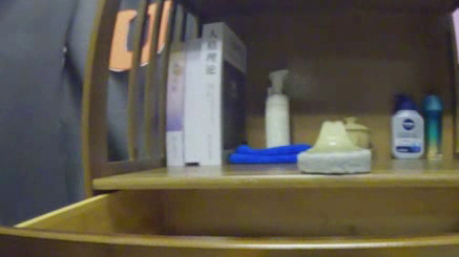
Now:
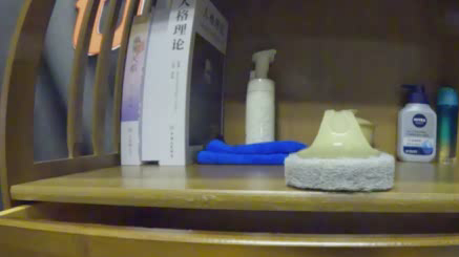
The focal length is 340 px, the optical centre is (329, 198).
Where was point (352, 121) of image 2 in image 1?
[343, 125]
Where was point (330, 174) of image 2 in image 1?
[326, 163]
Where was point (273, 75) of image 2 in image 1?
[287, 90]
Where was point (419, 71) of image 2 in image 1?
[408, 83]
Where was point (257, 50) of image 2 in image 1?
[272, 70]
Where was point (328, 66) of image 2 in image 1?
[332, 82]
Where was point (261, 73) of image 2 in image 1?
[276, 90]
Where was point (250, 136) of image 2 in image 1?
[270, 141]
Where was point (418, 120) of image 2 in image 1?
[407, 123]
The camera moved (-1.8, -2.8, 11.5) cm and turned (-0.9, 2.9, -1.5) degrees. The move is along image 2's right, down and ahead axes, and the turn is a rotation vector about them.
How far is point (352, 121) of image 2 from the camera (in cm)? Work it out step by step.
Match in image 1: (343, 125)
Lens distortion: too large to triangulate
Estimated depth ≈ 21.4 cm
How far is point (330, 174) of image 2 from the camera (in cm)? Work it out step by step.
Match in image 1: (326, 163)
Lens distortion: too large to triangulate
Estimated depth ≈ 20.0 cm
